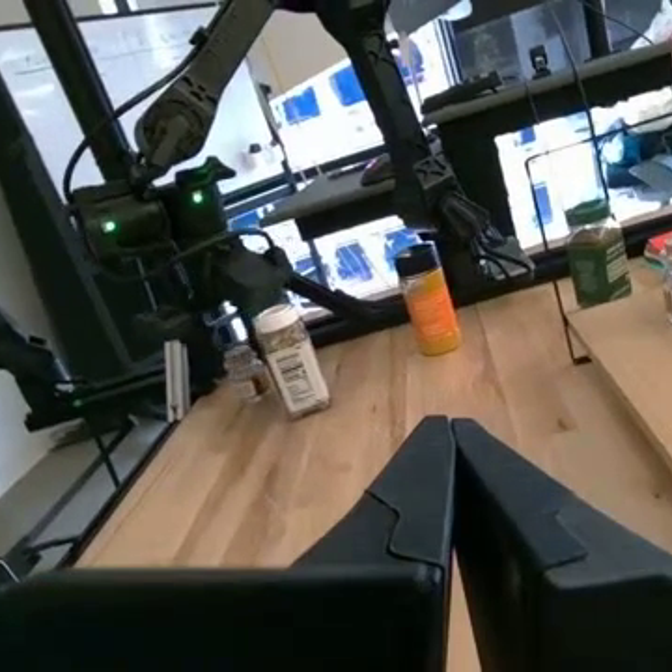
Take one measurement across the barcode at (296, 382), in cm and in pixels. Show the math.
True size ≈ 4.9 cm
Endpoints: (287, 358), (305, 403)
Size in pixels = √((305 − 287)² + (403 − 358)²) = 48 px
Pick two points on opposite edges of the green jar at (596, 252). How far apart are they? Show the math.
True size ≈ 5.4 cm
Endpoints: (567, 258), (624, 247)
Size in pixels = √((624 − 567)² + (258 − 247)²) = 58 px
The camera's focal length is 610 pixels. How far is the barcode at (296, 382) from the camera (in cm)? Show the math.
Depth = focal length × true size / size in pixels = 610 × 4.9 / 48 = 62.3 cm
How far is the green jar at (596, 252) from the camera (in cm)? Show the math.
Depth = focal length × true size / size in pixels = 610 × 5.4 / 58 = 56.8 cm
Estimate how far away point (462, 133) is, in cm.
102.3
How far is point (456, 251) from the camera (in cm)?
75.3
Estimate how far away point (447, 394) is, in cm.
54.9
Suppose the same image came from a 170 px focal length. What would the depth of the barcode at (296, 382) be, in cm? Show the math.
Depth = focal length × true size / size in pixels = 170 × 4.9 / 48 = 17.4 cm
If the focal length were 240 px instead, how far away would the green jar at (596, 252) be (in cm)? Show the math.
Depth = focal length × true size / size in pixels = 240 × 5.4 / 58 = 22.3 cm
